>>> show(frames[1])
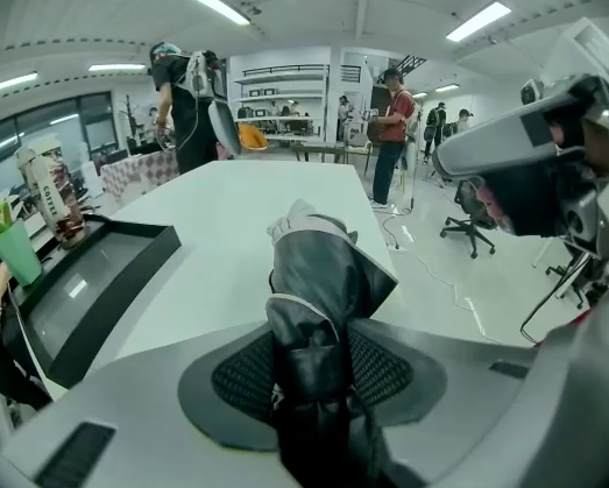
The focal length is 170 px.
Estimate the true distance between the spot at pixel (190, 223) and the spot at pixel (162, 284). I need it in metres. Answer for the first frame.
0.143 m
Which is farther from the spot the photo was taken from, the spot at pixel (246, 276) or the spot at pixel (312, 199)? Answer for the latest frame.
The spot at pixel (312, 199)
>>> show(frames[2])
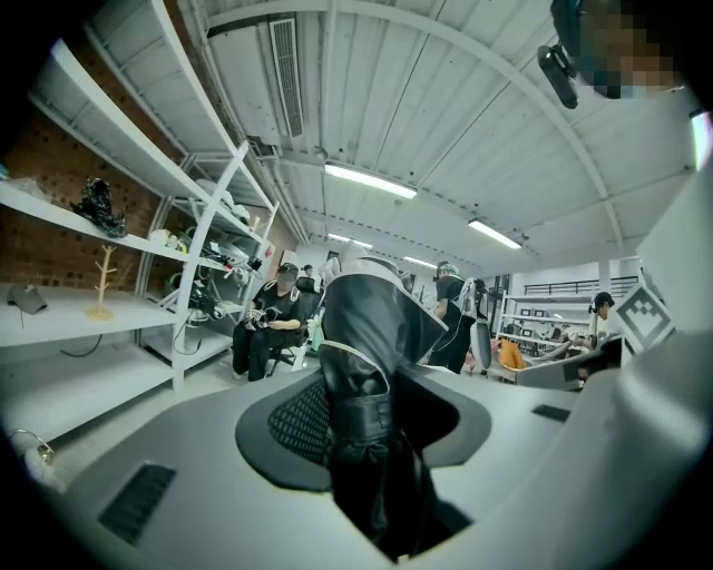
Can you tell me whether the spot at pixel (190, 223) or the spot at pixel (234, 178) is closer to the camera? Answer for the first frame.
The spot at pixel (190, 223)
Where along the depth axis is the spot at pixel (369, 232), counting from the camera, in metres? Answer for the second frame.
4.152 m
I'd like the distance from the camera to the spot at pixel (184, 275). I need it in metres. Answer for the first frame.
0.186 m
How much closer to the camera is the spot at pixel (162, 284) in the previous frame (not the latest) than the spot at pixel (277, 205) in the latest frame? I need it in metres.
1.754 m
